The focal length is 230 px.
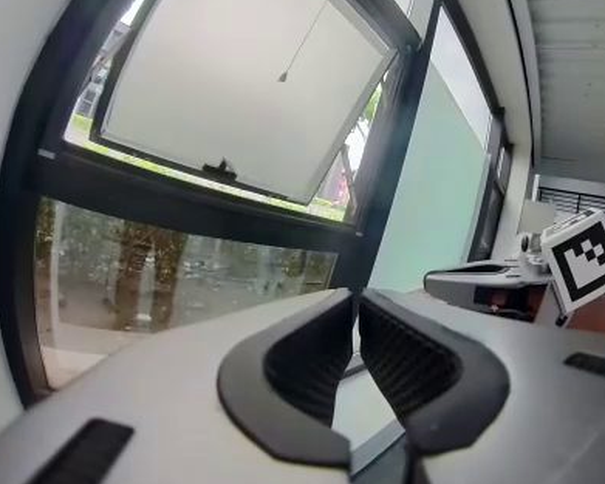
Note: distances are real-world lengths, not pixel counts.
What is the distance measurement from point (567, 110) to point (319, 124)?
290.4cm

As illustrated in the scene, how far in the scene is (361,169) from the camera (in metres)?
0.834

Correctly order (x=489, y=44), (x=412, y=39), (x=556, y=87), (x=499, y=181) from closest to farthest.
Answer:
1. (x=412, y=39)
2. (x=489, y=44)
3. (x=556, y=87)
4. (x=499, y=181)

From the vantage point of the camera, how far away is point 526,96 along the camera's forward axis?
1.223 metres

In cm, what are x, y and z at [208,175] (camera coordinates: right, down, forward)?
(-32.1, -20.8, 75.7)

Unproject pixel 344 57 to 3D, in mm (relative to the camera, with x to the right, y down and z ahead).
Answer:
(131, -681, 685)

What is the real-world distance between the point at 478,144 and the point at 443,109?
84.7 cm

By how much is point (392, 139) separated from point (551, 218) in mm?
2913

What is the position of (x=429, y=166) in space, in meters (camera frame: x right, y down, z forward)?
(0.710, -0.406, 1.133)

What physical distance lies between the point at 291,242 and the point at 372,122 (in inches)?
22.65

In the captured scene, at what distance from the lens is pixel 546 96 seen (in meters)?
1.239

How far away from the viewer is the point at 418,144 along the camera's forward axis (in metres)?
1.006

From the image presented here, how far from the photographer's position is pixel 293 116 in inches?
30.34

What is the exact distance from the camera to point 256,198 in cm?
88.5

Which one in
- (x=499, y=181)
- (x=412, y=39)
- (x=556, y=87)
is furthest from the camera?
(x=499, y=181)

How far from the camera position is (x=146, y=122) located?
0.603m

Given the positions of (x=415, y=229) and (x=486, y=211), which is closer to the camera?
(x=415, y=229)

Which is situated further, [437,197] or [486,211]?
[486,211]

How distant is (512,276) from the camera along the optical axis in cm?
17.3

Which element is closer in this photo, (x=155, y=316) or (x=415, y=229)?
(x=155, y=316)

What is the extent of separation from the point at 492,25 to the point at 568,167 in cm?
337.2

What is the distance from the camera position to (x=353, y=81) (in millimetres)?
761

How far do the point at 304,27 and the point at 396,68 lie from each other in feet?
1.344
